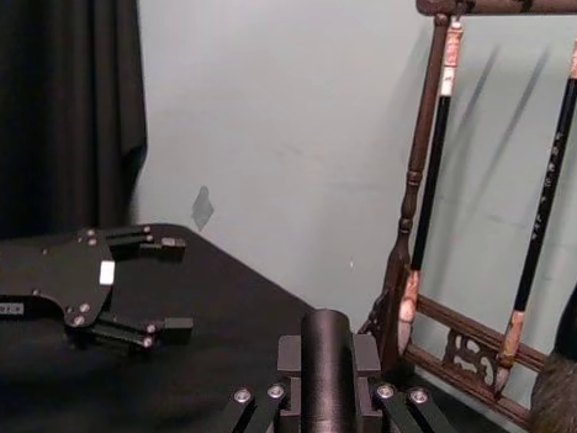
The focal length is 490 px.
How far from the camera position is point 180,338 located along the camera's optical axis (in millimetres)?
316

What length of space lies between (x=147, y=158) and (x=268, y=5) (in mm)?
444

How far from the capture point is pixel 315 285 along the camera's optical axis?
58.8cm

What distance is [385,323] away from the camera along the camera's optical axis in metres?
0.411

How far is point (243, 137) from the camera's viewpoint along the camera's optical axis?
67.6cm

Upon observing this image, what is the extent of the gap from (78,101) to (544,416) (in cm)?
84.5

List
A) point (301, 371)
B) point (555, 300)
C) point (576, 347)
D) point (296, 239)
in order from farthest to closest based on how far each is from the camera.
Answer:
point (296, 239) → point (555, 300) → point (576, 347) → point (301, 371)

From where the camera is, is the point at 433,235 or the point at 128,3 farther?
the point at 128,3

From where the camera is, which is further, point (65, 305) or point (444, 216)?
point (444, 216)

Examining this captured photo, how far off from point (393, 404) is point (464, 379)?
265 mm

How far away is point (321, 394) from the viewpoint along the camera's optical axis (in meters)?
0.141

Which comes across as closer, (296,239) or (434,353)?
(434,353)

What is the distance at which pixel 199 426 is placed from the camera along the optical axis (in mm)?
383

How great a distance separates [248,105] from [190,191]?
0.222 m

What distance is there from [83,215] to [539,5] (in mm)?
833

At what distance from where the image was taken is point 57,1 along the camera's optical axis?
2.733ft

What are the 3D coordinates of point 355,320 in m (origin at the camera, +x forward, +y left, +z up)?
(0.539, -0.075, -0.114)

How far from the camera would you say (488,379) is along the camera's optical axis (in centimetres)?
35.9

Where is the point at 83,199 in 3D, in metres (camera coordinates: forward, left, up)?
(0.907, 0.379, 0.033)

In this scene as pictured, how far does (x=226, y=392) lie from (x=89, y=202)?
2.018 feet

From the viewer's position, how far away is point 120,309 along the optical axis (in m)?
0.546

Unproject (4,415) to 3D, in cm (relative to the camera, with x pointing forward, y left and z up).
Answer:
(37.4, 21.2, -14.8)

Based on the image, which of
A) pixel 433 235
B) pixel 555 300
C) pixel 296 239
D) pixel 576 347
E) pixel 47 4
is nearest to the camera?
pixel 576 347
